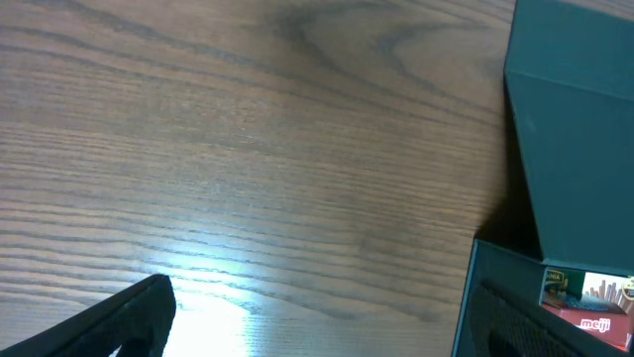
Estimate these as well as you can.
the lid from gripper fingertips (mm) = 364
